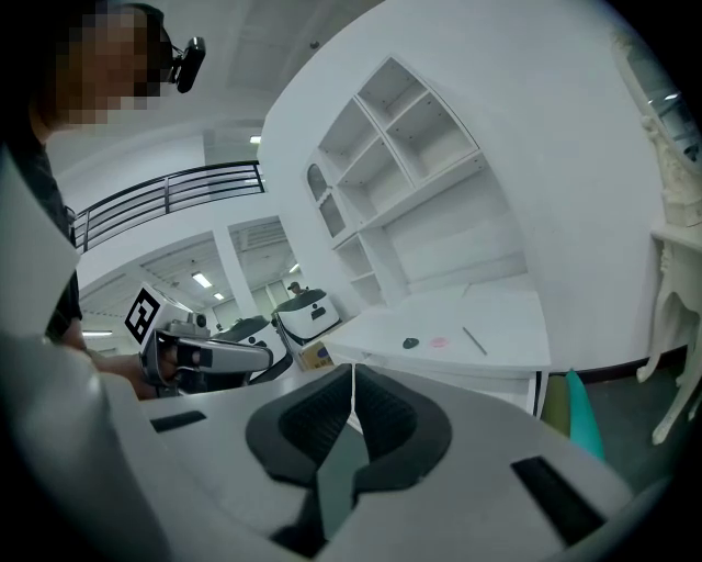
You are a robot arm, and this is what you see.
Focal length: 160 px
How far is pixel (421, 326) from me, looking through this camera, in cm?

Somewhere near 60.7 cm.

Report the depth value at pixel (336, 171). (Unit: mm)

I'd estimate 940 mm.

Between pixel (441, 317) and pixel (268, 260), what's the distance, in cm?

Close to 439.1 cm.

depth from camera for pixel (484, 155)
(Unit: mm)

Roughly 379 mm.

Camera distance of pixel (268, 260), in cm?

Approximately 407.4 cm.

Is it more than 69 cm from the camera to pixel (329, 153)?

yes

